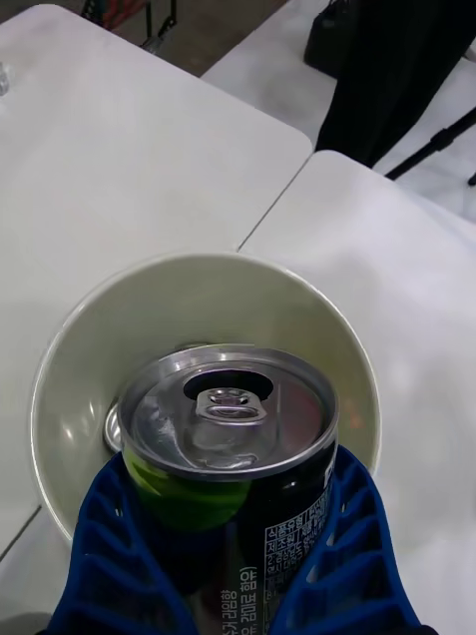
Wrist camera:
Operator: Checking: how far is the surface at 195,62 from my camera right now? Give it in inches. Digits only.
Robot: 80.6
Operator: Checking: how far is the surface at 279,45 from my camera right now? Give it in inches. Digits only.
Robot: 86.6
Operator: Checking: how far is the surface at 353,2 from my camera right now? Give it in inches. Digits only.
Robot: 77.1
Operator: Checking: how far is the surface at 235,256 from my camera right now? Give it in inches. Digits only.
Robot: 10.7
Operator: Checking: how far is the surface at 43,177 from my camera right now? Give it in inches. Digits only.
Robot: 22.3
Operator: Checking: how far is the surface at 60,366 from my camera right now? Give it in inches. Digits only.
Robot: 9.3
